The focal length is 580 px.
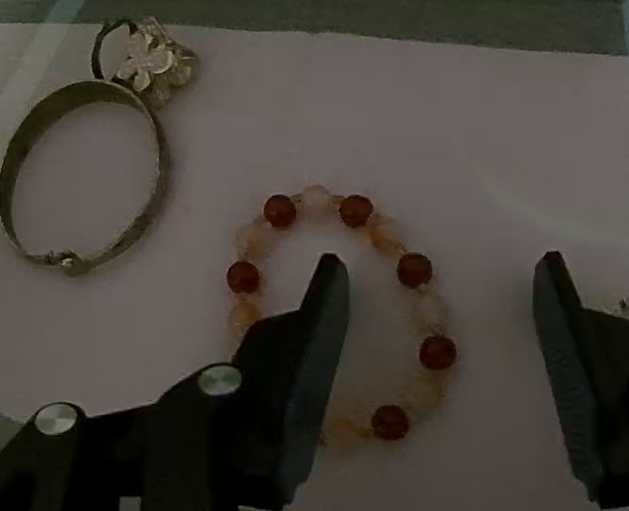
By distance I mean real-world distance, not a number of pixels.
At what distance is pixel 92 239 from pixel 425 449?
0.102 meters

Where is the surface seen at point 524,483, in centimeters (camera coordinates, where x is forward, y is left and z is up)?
(11.1, -4.1, -5.1)

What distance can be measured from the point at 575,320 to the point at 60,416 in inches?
3.36

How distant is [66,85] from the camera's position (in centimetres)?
18.1

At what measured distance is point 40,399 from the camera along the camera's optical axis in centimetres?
14.0

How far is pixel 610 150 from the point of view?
13.4 centimetres

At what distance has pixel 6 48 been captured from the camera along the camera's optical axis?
19.7 centimetres

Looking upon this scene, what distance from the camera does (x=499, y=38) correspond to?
0.508 feet

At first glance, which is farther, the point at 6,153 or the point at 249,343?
the point at 6,153

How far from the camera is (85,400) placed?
138 mm

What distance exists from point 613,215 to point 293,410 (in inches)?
3.64

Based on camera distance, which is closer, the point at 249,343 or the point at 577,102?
the point at 249,343

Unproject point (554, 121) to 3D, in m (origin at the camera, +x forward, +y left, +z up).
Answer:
(0.141, -0.063, 0.035)

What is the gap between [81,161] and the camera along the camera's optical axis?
0.167m

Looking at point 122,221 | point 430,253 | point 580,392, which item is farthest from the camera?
point 122,221

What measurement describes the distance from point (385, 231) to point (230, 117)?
5.7 centimetres

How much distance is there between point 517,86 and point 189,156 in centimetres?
9.4

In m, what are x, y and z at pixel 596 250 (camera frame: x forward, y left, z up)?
(0.126, -0.066, -0.001)

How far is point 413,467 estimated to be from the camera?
0.118 metres

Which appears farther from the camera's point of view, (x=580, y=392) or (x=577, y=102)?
(x=577, y=102)

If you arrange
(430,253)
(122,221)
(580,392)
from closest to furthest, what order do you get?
(580,392), (430,253), (122,221)

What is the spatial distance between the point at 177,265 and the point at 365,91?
70mm

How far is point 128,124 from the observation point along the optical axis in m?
0.168
